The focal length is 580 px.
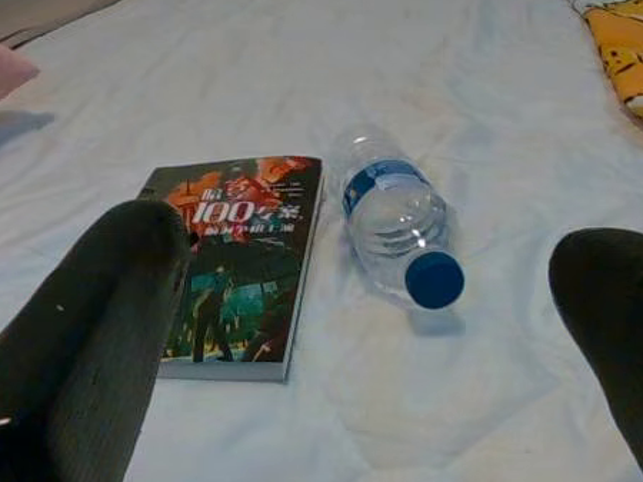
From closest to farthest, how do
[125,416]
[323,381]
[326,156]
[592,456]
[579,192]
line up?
1. [125,416]
2. [592,456]
3. [323,381]
4. [579,192]
5. [326,156]

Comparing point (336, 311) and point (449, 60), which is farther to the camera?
point (449, 60)

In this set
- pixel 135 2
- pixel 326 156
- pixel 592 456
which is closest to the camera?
pixel 592 456

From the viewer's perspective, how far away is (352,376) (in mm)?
311

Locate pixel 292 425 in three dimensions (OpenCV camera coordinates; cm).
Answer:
(-1.5, 9.0, 29.3)

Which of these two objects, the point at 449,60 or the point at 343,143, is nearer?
the point at 343,143

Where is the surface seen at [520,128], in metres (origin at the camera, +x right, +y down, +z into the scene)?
(0.183, -0.103, 0.529)

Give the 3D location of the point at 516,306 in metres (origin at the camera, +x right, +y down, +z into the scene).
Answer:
(0.113, 0.038, 0.343)

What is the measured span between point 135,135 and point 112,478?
1.719 feet

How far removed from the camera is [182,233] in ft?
0.336

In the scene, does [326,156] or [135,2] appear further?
[135,2]

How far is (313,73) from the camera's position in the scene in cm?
67.1

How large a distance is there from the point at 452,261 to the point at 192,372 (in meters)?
0.149

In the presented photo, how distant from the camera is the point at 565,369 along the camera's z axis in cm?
30.5

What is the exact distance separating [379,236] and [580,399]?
141mm

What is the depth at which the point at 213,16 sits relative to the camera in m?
0.884

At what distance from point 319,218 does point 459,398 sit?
0.169 m

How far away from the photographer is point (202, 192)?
44.2cm

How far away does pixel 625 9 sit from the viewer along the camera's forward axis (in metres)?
0.778

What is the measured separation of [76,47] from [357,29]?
0.393 metres

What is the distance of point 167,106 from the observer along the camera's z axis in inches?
24.20

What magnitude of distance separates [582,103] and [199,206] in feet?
1.276

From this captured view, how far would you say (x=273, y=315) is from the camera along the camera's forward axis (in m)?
0.332
